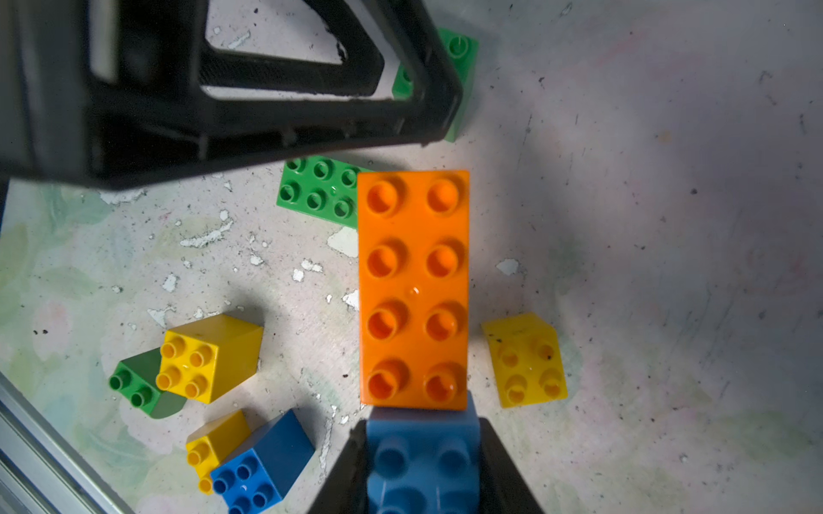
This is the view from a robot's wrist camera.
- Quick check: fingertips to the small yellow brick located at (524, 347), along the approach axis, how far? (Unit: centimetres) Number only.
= 4.6
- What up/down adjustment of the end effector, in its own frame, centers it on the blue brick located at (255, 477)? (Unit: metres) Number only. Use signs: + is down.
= 0.078
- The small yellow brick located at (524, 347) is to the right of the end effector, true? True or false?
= True.
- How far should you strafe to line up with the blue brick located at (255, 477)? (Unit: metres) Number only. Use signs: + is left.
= 0.088
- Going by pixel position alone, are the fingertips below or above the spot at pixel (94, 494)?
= Above.
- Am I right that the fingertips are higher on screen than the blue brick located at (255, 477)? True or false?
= True.
